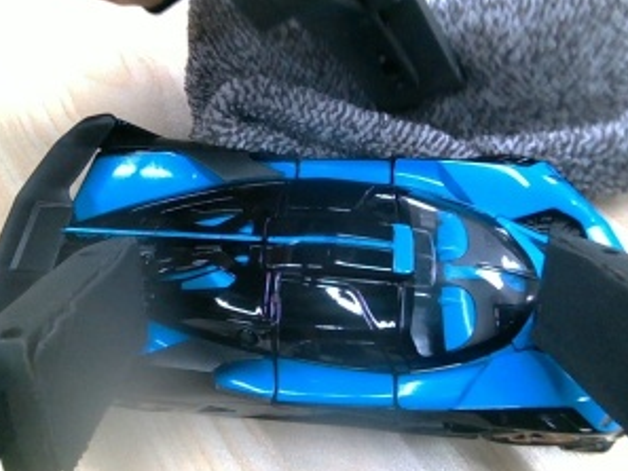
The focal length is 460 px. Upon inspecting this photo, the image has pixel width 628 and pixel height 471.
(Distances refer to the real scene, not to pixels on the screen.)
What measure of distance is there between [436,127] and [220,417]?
0.095 metres

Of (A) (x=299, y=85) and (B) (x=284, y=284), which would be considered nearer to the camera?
(B) (x=284, y=284)

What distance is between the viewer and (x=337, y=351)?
0.306 feet

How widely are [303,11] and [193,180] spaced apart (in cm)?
4.7

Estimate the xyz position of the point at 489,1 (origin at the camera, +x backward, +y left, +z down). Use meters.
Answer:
(-0.113, -0.043, -0.058)

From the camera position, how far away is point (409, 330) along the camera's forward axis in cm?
9.4

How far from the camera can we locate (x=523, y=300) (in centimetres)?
10.1

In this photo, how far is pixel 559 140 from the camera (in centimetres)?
12.6

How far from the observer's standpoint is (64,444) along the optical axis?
0.202 feet

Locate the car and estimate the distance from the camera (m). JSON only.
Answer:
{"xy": [316, 286], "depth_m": 0.093}

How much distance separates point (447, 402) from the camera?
92 millimetres

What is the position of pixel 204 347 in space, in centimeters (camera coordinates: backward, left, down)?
(-9.4, 2.3, 2.3)

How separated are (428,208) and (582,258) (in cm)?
3.8

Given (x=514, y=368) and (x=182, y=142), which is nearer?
(x=514, y=368)

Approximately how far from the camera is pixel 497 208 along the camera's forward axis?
0.113 metres

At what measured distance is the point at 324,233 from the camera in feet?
0.319

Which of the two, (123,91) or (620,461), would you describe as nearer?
(620,461)

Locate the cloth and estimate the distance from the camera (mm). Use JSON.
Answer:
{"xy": [569, 74], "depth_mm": 118}

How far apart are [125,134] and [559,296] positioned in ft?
0.343
